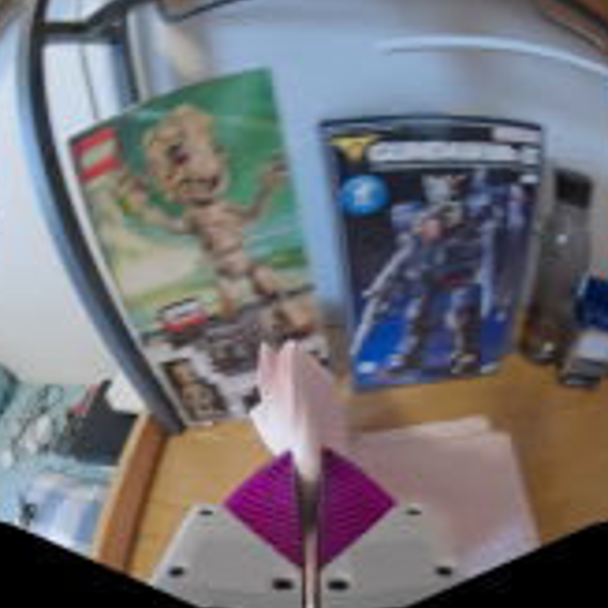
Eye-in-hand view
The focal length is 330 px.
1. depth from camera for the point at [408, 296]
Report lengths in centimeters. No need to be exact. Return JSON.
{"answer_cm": 30}
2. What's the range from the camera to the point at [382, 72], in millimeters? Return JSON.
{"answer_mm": 324}
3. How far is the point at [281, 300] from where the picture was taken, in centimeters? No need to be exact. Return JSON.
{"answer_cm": 32}
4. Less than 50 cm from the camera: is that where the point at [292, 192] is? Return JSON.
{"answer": true}
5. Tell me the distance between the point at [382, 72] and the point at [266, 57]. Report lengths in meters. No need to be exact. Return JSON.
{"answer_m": 0.15}
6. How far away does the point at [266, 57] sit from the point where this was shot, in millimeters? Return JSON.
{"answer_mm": 323}
